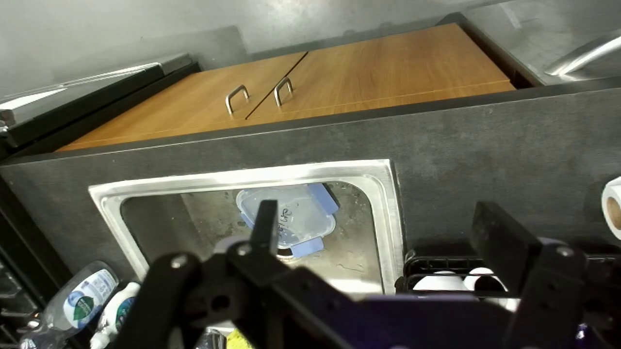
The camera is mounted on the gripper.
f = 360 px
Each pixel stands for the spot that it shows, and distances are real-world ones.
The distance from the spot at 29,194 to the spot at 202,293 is 83 cm.
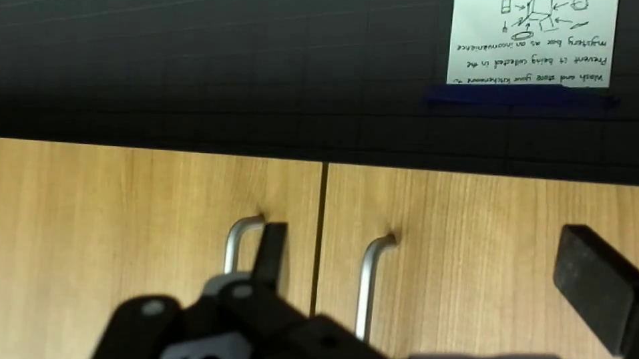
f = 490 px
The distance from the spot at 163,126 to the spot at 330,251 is 61 cm.
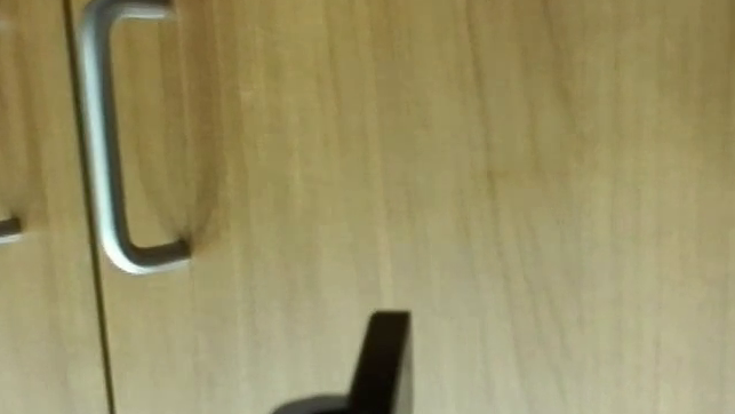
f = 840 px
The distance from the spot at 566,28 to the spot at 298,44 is 10 cm.
